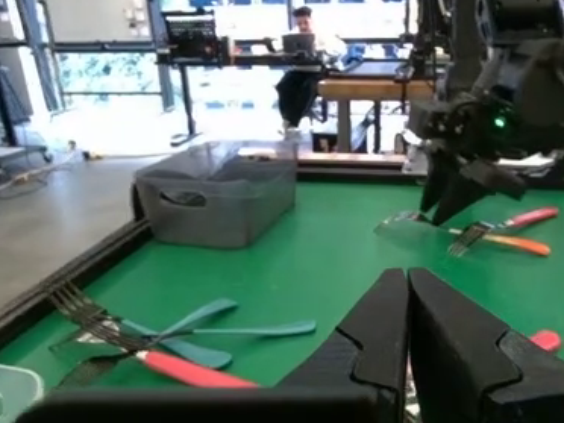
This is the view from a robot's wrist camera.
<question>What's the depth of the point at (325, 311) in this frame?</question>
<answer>From where the picture was taken, the point at (325, 311) is about 0.43 m away.</answer>
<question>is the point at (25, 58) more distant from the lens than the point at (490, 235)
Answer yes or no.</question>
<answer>yes</answer>
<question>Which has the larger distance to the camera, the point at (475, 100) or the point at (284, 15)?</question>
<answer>Given the point at (475, 100) and the point at (284, 15), the farther one from the lens is the point at (284, 15).</answer>
